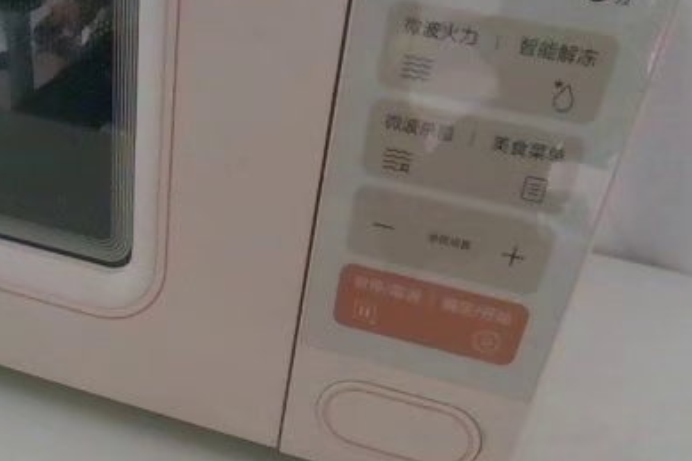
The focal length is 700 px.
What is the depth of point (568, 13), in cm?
17.6
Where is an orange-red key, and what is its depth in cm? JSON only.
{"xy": [431, 314], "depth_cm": 22.4}
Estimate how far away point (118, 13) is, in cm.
21.4
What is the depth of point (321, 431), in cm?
25.8
